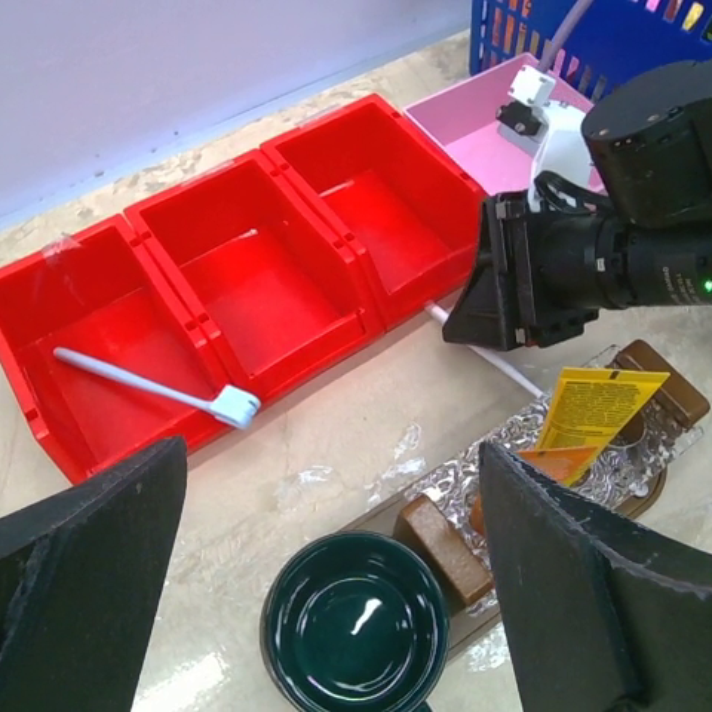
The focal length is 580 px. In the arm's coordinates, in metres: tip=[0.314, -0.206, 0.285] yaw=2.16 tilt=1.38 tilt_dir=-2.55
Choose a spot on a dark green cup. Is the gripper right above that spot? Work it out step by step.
Dark green cup: at (356, 631)
Spot straight below the gripper: (350, 591)
Error right in the image ≈ 0.003 m
Error up in the image ≈ -0.020 m
Image right, in the arm's axes = (cos(yaw), sin(yaw)) = (cos(2.16), sin(2.16)) = (-0.556, 0.831)
Image up, in the arm's axes = (-sin(yaw), cos(yaw)) = (-0.831, -0.556)
Move = error right × image right + error up × image up = 0.003 × (-0.556, 0.831) + (-0.020) × (-0.831, -0.556) = (0.015, 0.014) m
New position = tip + move = (0.314, -0.206) + (0.015, 0.014) = (0.329, -0.192) m
Distance to move = √(0.015² + 0.014²) = 0.021 m
Lined up (within 0.02 m)? 0.021 ≥ 0.02, so no
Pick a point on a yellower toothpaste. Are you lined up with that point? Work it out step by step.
Yellower toothpaste: at (598, 408)
Spot straight below the gripper: (350, 591)
Error right in the image ≈ 0.120 m
Error up in the image ≈ 0.064 m
Image right, in the arm's axes = (cos(yaw), sin(yaw)) = (cos(2.16), sin(2.16)) = (-0.556, 0.831)
Image up, in the arm's axes = (-sin(yaw), cos(yaw)) = (-0.831, -0.556)
Move = error right × image right + error up × image up = 0.120 × (-0.556, 0.831) + 0.064 × (-0.831, -0.556) = (-0.120, 0.064) m
New position = tip + move = (0.314, -0.206) + (-0.120, 0.064) = (0.194, -0.142) m
Distance to move = √((-0.120)² + 0.064²) = 0.136 m
Lined up (within 0.02 m)? 0.136 ≥ 0.02, so no
